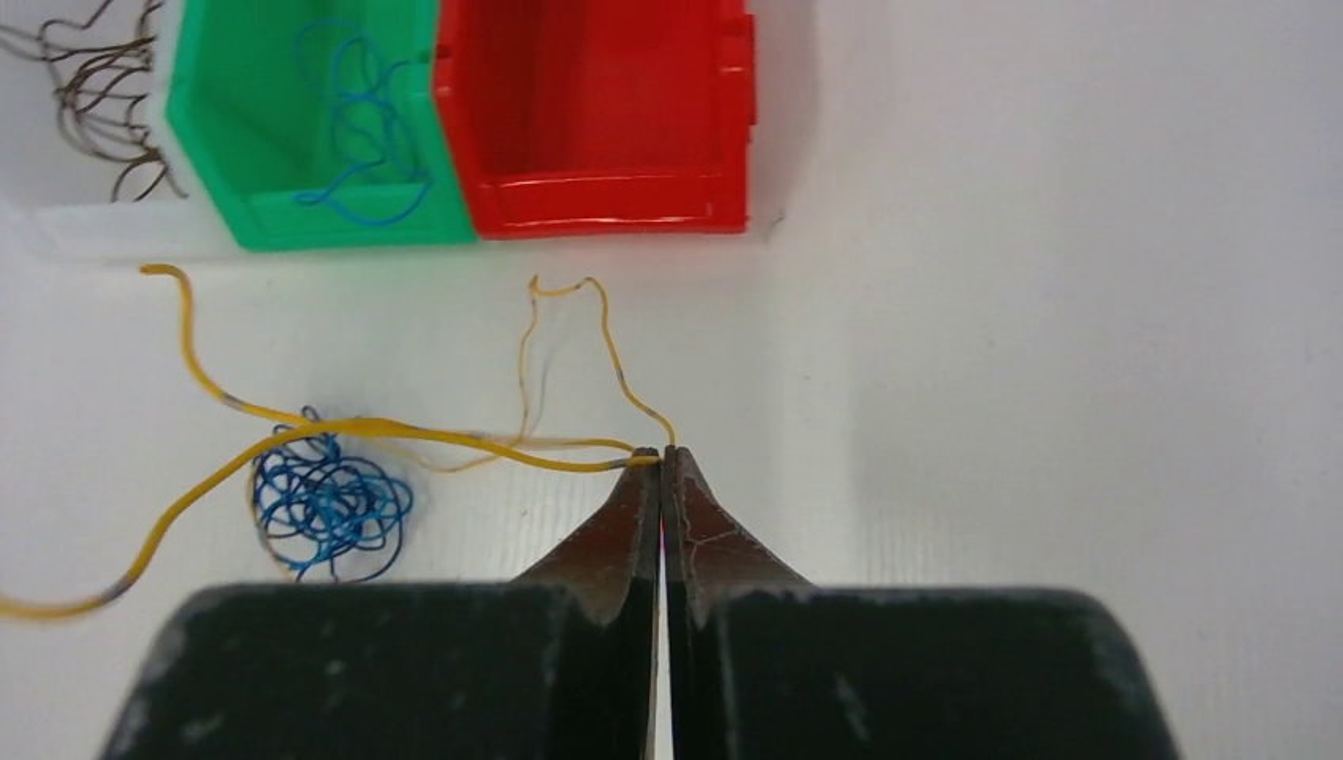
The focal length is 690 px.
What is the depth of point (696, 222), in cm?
28.5
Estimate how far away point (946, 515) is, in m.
0.275
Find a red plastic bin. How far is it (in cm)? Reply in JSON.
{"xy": [594, 91], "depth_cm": 33.6}
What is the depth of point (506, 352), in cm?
32.2
